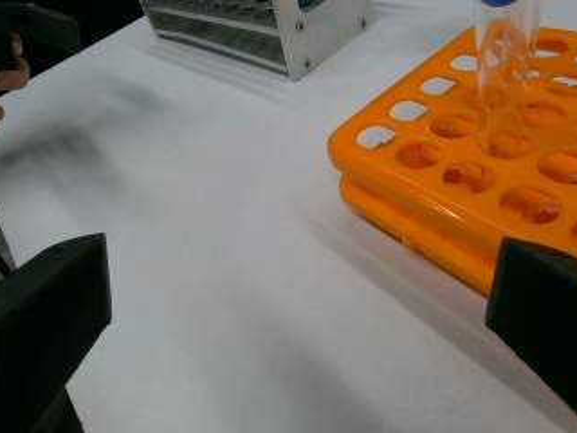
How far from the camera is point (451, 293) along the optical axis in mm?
174

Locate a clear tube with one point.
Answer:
[507,73]

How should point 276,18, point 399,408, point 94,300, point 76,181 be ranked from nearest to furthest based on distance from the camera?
point 94,300
point 399,408
point 276,18
point 76,181

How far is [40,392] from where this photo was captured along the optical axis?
5.8cm

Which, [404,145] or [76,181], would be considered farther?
[76,181]

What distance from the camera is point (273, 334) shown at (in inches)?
7.10

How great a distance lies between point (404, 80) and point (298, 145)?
0.085m

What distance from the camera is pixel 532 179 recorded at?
0.144 meters

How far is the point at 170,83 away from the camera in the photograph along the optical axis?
14.71 inches

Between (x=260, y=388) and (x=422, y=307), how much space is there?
0.078 m

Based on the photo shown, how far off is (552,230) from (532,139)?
44mm

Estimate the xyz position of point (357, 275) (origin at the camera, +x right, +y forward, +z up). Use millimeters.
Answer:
(33, 191, -28)

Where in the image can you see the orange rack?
(507,181)

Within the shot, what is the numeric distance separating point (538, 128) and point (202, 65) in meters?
0.309

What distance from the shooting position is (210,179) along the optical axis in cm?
26.4

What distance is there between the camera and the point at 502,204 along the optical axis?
0.142 metres

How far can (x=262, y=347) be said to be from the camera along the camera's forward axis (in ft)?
0.582

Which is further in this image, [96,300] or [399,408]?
[399,408]

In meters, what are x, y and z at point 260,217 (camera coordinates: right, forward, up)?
(-0.017, 0.231, -0.001)
